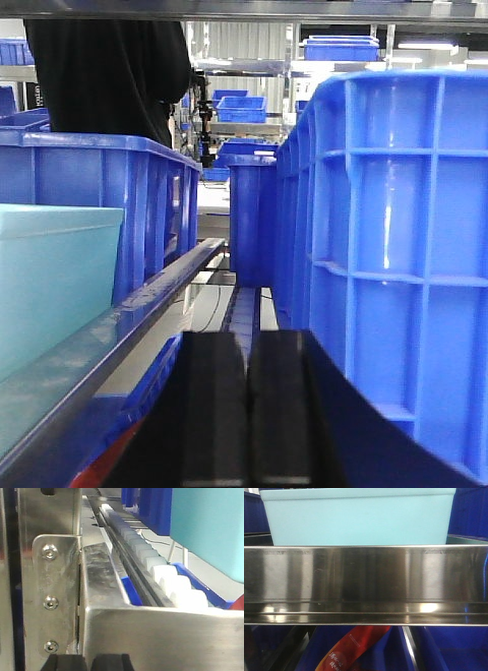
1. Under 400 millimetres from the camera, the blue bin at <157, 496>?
No.
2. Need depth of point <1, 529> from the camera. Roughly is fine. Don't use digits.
Two hundred forty millimetres.
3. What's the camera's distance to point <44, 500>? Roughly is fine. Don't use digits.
Two hundred thirty-nine millimetres.
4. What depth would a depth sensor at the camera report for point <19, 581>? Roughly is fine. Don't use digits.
Two hundred sixty-eight millimetres.
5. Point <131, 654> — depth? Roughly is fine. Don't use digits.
One hundred fifty-seven millimetres.
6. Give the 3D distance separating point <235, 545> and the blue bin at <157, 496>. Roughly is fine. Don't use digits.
Two hundred fifty-one millimetres.
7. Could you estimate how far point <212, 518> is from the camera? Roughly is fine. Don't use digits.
Three hundred forty millimetres.
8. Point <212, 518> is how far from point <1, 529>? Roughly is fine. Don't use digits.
Two hundred fifteen millimetres.
